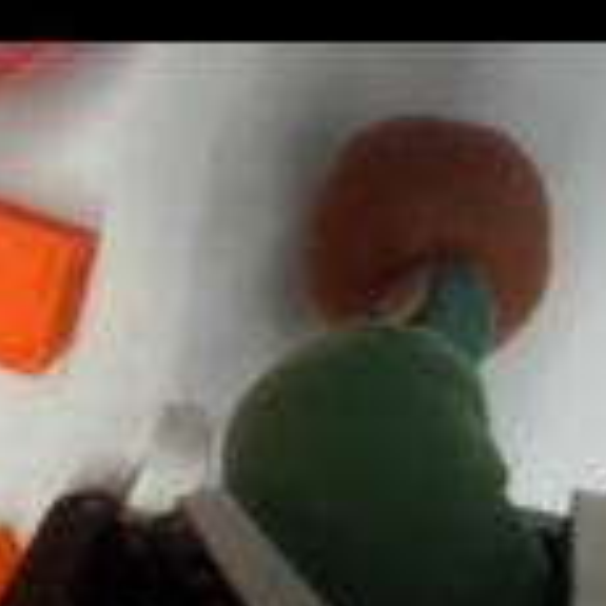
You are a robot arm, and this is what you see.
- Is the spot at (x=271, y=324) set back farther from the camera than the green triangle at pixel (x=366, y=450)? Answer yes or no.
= yes
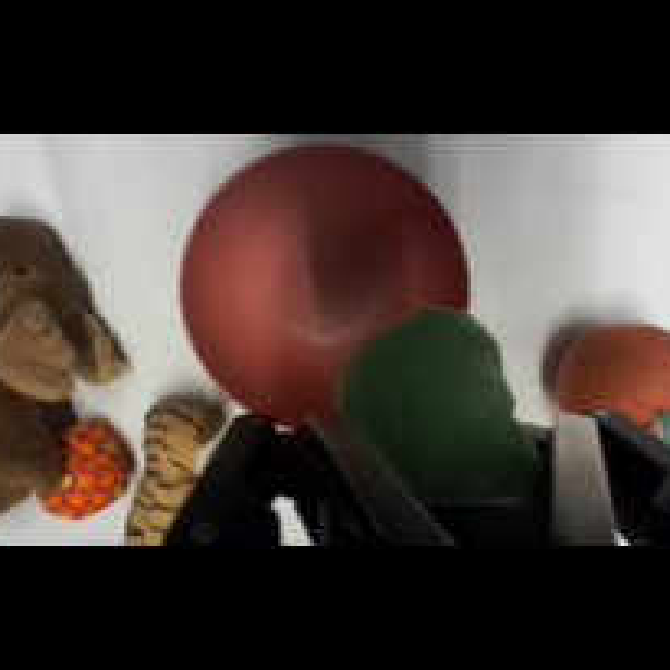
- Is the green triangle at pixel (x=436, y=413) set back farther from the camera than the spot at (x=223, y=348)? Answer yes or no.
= no
